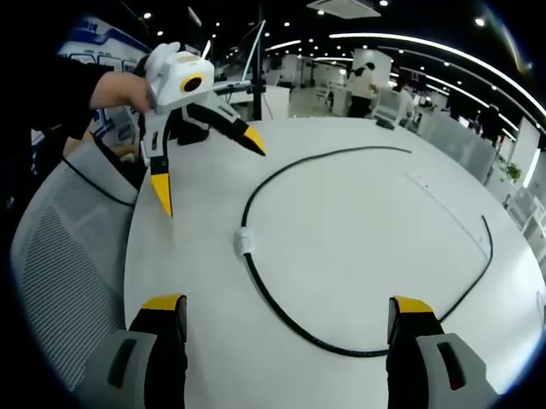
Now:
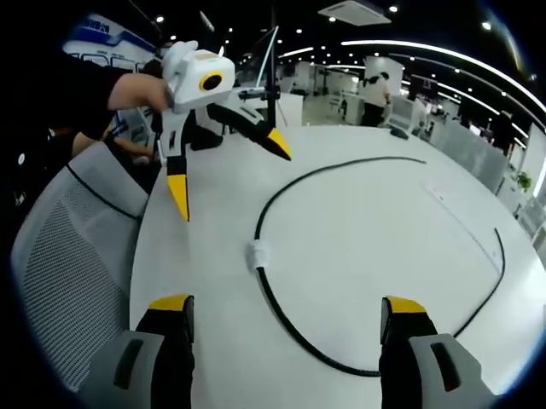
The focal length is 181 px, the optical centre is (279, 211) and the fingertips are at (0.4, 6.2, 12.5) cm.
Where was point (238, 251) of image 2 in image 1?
[226, 239]
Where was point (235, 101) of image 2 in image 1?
[213, 100]
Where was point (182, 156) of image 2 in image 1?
[164, 156]
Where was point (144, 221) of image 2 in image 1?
[134, 218]
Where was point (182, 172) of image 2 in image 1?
[165, 171]
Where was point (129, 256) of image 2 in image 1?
[121, 253]
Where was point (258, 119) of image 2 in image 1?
[234, 118]
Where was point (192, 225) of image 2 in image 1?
[177, 220]
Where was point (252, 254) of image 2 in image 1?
[239, 240]
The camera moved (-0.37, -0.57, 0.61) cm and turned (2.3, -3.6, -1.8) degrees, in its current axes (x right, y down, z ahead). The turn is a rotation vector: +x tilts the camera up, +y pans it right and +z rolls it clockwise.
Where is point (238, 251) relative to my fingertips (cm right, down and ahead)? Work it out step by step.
Match in image 1: (226, 239)
Lens distortion: small
Without the rotation = (226, 239) rotated by (-2.3, 3.6, 1.8) degrees = (237, 244)
Parallax in y = 244 - 251 = -7 px, too small to triangulate
Depth by eye ~ 20.6 cm
Right of the camera ~ -4.9 cm
Down from the camera ~ 4.8 cm
Offset = (right, down, depth) - fingertips = (-4.9, 4.8, 20.6) - (0.4, 6.2, 12.5) = (-5.3, -1.4, 8.1) cm
Between the fingers? no
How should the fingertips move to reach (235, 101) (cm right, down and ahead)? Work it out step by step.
Match in image 1: (213, 100)
Lens distortion: too large to triangulate
Depth by eye ~ 20.9 cm
Right of the camera ~ -6.1 cm
Down from the camera ~ -15.0 cm
Offset = (right, down, depth) - fingertips = (-6.1, -15.0, 20.9) - (0.4, 6.2, 12.5) = (-6.5, -21.2, 8.4) cm
Between the fingers? no
